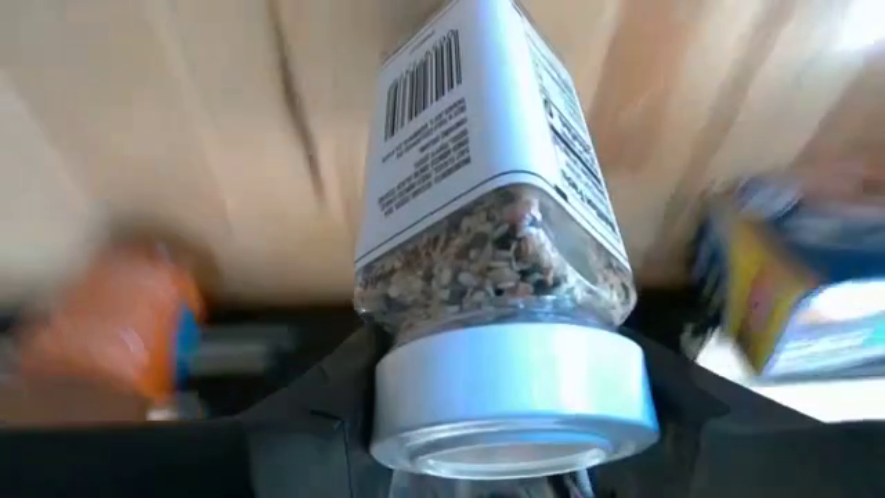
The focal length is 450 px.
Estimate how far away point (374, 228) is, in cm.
9.0
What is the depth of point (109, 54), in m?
0.13
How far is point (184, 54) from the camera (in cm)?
12.8
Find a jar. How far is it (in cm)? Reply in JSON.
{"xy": [515, 396], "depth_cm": 5.9}
